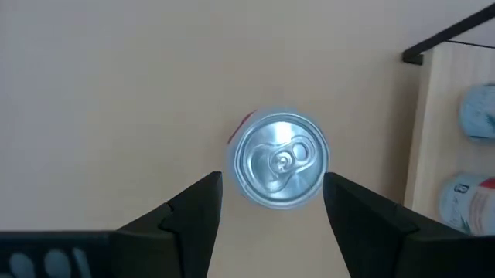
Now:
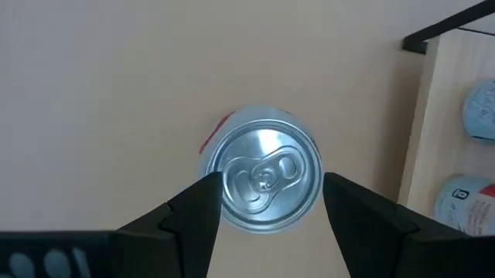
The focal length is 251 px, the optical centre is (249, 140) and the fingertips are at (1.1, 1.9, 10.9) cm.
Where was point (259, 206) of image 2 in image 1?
[277, 186]
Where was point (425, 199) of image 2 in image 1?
[430, 194]
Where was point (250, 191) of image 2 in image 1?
[270, 172]
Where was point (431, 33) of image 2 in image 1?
[425, 46]
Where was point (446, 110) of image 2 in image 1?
[444, 113]
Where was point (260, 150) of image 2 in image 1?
[278, 138]
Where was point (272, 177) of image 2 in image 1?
[288, 161]
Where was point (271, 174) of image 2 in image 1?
[288, 159]
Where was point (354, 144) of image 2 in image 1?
[362, 145]
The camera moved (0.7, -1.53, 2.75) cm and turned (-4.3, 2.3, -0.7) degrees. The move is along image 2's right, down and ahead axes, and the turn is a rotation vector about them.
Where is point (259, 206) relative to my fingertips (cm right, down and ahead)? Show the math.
Match in image 1: (277, 186)
Lens distortion: small
Without the rotation = (277, 186) rotated by (4.3, -2.3, 0.7) degrees = (266, 167)
Parallax in y = 167 − 206 = -39 px
Pixels from centre = 167 − 140 = 27 px
Depth = (focal length × move down − pixels from centre × move ahead) / parallax = (251 × (-1.53) − 27 × 2.75) / (-39) = (-384.03 − 74.25) / (-39) = -458.28 / (-39) = 11.8 cm
Right of the camera = (x − centre x) × depth / focal length = (259 − 249) × 11.8 / 251 = 0.5 cm
Down from the camera = (y − centre y) × depth / focal length = (206 − 140) × 11.8 / 251 = 3.1 cm
From the fingertips = (right, down, depth) − fingertips = (0.5, 3.1, 11.8) − (1.1, 1.9, 10.9) = (-0.6, 1.2, 0.9) cm
Would the fingertips close on that exact spot? maybe
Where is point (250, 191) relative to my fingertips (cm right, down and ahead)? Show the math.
Match in image 1: (270, 172)
Lens distortion: small
Without the rotation = (270, 172) rotated by (4.3, -2.3, 0.7) degrees = (259, 153)
Parallax in y = 153 − 191 = -38 px
Pixels from centre = 153 − 140 = 13 px
Depth = (focal length × move down − pixels from centre × move ahead) / parallax = (251 × (-1.53) − 13 × 2.75) / (-38) = (-384.03 − 35.75) / (-38) = -419.78 / (-38) = 11.0 cm
Right of the camera = (x − centre x) × depth / focal length = (250 − 249) × 11.0 / 251 = 0.0 cm
Down from the camera = (y − centre y) × depth / focal length = (191 − 140) × 11.0 / 251 = 2.2 cm
From the fingertips = (right, down, depth) − fingertips = (0.0, 2.2, 11.0) − (1.1, 1.9, 10.9) = (-1.1, 0.3, 0.1) cm
Would the fingertips close on that exact spot? yes
